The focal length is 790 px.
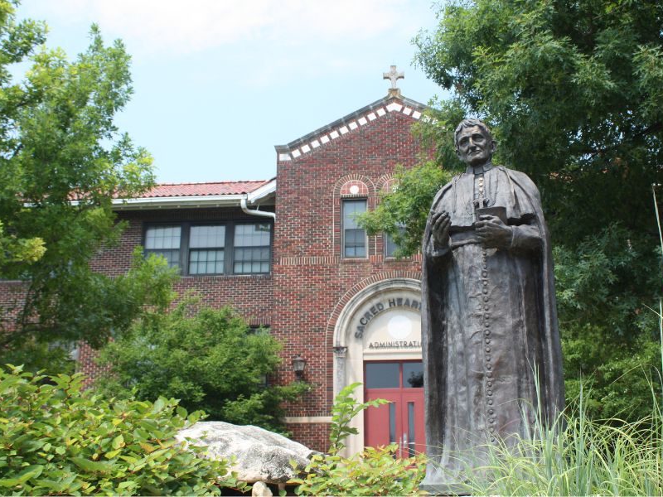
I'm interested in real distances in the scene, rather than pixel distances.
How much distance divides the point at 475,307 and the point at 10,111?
9.86m

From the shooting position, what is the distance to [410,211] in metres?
14.2

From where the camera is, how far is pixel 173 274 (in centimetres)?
1460

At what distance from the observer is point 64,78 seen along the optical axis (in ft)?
43.3

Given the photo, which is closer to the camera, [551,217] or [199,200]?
[551,217]

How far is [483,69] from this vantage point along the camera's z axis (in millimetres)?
11794

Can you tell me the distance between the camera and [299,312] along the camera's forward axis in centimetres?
2230

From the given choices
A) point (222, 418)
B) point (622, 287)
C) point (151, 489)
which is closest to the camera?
point (151, 489)

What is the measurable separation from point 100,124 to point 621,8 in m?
8.29

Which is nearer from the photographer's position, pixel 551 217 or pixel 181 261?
pixel 551 217

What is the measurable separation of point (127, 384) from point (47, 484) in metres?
16.1

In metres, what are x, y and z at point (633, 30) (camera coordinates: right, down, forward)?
(4.10, -2.97, 10.67)

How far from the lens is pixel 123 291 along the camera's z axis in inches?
537

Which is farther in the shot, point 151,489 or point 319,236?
point 319,236

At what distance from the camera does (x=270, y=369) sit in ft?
67.9

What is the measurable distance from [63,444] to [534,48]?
313 inches

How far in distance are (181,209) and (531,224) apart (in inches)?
786

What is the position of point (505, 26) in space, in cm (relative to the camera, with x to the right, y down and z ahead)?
(258, -330, 1175)

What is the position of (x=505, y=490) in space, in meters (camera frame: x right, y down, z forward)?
(0.69, 0.96, 3.13)

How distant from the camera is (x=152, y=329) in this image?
20529 mm

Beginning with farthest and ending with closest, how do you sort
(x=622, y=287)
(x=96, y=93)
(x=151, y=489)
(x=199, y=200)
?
(x=199, y=200) > (x=96, y=93) > (x=622, y=287) > (x=151, y=489)

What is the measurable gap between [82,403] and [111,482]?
954 mm

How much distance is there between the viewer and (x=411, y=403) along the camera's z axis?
21.6m
